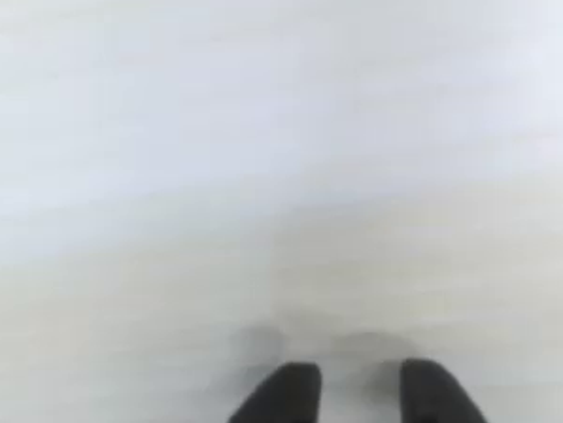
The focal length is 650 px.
the surface at x=8, y=216 to the surface at x=475, y=199 dist (millimetres) ... 101
Distance (the surface at x=25, y=25, the surface at x=327, y=136) (millimetres) ... 72
depth at the surface at x=327, y=136 (millimetres) ... 134
the surface at x=229, y=82 ↔ the surface at x=359, y=189 distance (millimetres) ... 36
viewer distance to the surface at x=229, y=82 (millimetres) ... 137
the surface at x=8, y=216 depth value (millimetres) ... 147
